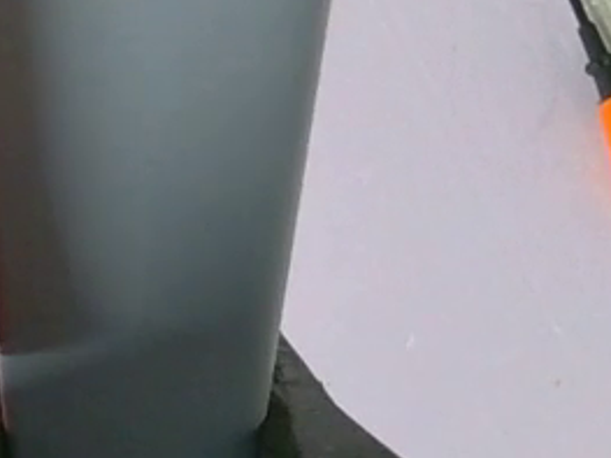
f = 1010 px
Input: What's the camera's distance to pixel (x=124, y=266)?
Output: 88 millimeters
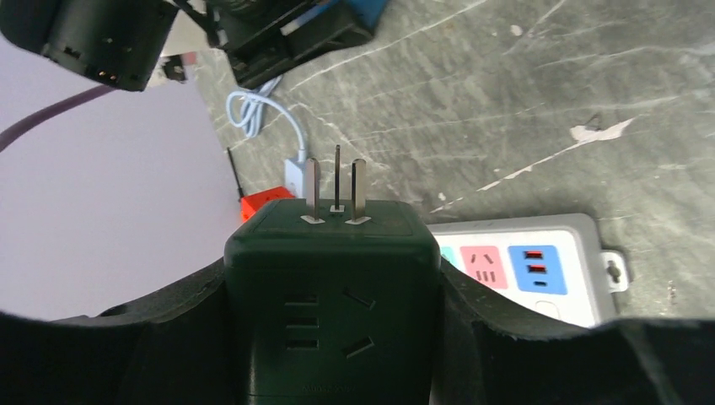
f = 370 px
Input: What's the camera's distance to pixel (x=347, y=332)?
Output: 96 millimeters
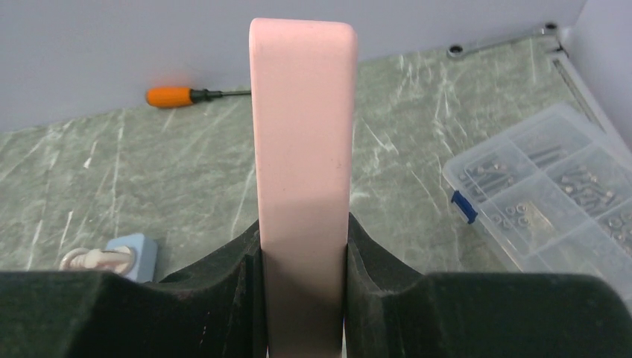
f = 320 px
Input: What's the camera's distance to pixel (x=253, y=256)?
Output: 97 millimeters
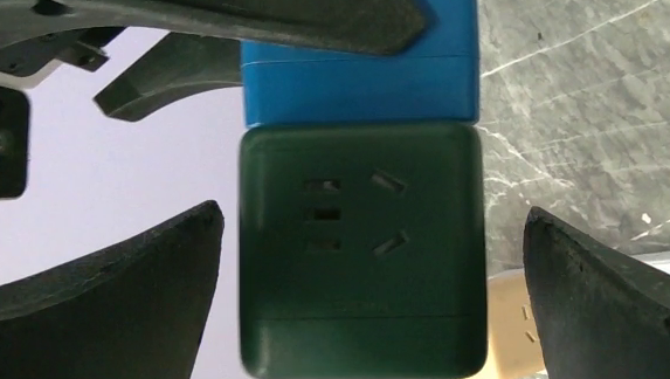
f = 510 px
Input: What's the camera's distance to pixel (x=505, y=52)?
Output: 429 millimeters
